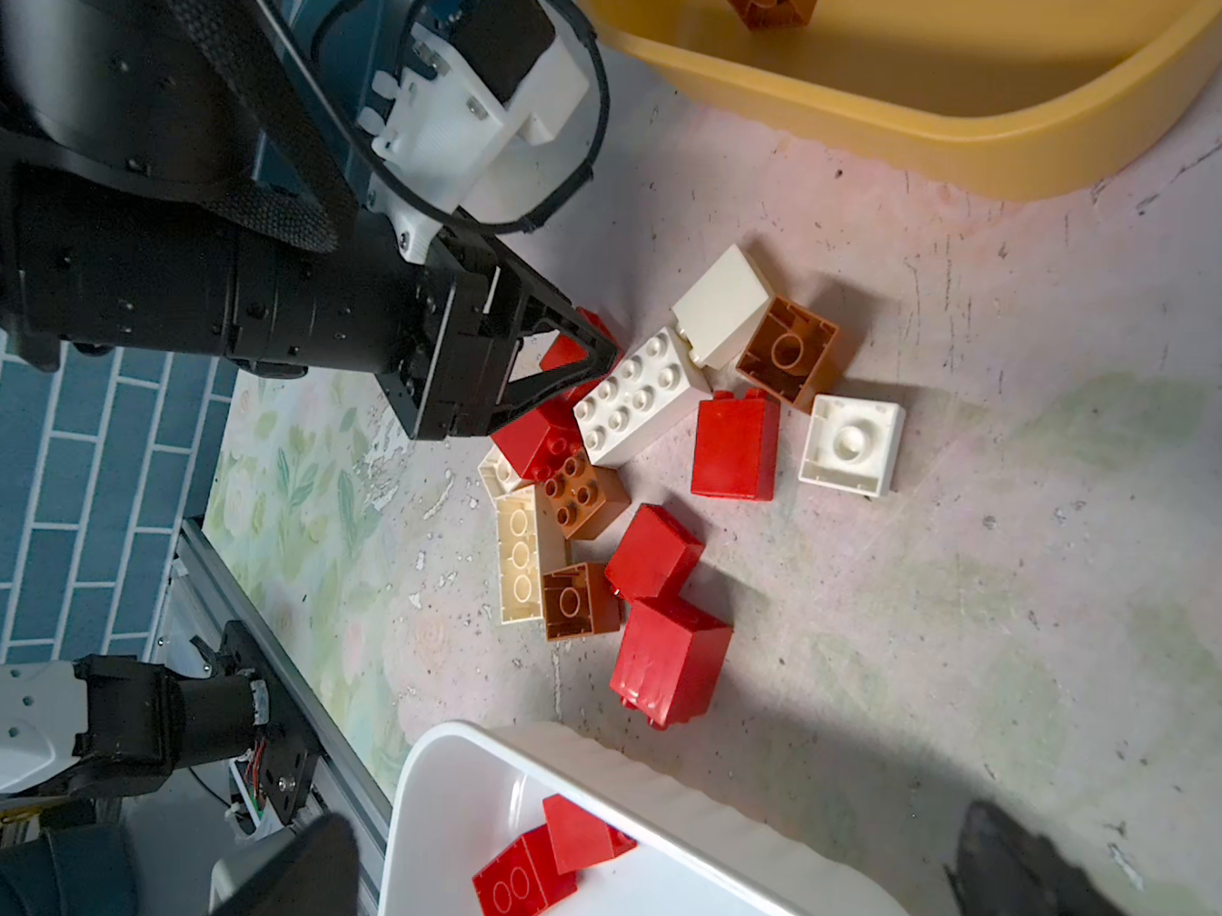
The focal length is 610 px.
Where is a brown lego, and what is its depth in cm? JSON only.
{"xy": [786, 363], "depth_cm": 24.6}
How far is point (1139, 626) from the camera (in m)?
0.182
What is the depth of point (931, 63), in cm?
23.5
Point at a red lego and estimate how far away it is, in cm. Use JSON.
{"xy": [519, 885], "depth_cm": 29.3}
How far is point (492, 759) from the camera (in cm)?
30.5
